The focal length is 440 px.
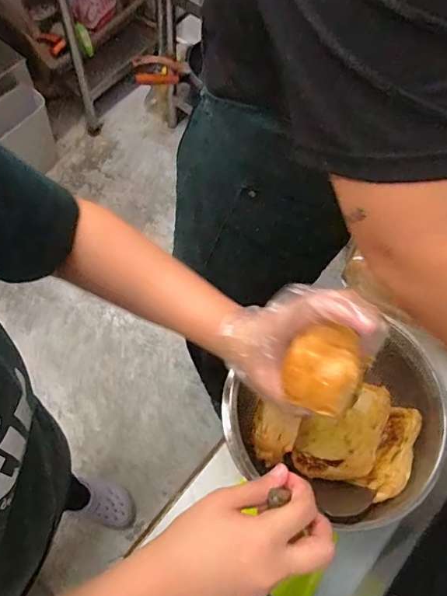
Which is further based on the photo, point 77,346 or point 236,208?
point 77,346

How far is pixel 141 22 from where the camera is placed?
168.3 cm

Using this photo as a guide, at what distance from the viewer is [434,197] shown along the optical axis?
1.060ft

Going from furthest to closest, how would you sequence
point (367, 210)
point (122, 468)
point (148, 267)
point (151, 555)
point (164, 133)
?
1. point (164, 133)
2. point (122, 468)
3. point (148, 267)
4. point (367, 210)
5. point (151, 555)

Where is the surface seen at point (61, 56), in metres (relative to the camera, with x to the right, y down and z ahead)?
(-0.555, -0.809, 1.539)

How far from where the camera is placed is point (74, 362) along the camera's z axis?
4.145 feet

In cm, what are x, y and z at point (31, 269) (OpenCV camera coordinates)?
(-18.1, -2.6, 40.1)

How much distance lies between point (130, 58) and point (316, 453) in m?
1.439

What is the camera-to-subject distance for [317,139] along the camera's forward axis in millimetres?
490

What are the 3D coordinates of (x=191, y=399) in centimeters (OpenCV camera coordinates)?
(-9.7, 30.8, 128.1)

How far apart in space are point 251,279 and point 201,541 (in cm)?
43.6

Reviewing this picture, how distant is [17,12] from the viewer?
1.477m

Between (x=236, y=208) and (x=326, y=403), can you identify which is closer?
(x=326, y=403)

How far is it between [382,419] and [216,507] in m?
0.268

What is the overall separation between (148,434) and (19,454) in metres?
1.003

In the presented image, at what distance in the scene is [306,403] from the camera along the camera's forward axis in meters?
0.328

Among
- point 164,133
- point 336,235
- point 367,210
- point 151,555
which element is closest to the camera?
point 151,555

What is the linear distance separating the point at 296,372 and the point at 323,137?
274mm

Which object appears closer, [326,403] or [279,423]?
[326,403]

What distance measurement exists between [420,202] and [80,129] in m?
1.615

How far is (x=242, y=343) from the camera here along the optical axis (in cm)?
38.3

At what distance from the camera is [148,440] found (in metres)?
1.230

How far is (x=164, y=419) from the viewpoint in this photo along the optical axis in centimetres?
125.2
